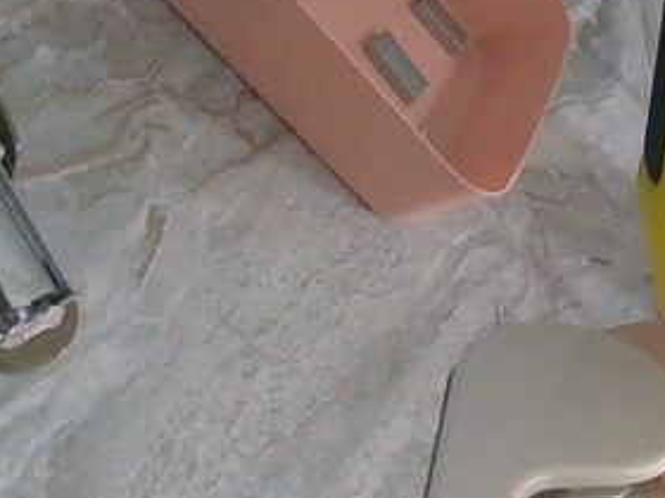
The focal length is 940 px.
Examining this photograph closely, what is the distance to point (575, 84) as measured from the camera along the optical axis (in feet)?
1.46

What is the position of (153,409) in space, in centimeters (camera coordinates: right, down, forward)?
(-4.5, 4.1, 24.8)

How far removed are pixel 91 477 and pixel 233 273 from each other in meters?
0.07

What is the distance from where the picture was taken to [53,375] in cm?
23.6

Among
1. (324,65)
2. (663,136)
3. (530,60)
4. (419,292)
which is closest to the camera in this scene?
(663,136)

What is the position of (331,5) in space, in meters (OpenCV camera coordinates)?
(0.001, -0.087, 0.342)

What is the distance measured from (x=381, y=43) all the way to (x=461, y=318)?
0.345ft

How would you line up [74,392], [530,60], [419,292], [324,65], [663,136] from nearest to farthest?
[663,136], [74,392], [324,65], [419,292], [530,60]

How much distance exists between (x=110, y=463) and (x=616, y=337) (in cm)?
16.0

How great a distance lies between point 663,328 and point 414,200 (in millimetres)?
199

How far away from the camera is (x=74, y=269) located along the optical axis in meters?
0.25

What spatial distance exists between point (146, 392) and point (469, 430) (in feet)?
0.56

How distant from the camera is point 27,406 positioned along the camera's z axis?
0.23 metres

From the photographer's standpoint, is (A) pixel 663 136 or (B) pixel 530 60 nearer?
(A) pixel 663 136

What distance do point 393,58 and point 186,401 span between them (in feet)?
0.52

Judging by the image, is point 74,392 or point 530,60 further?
point 530,60

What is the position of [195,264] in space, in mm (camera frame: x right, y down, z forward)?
(-37, 4, 272)

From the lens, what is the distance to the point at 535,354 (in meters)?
0.10

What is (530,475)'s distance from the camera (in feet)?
0.28

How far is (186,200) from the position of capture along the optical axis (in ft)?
0.91

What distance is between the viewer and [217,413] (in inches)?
10.21

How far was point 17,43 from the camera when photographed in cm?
26.1

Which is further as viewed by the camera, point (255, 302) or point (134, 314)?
point (255, 302)
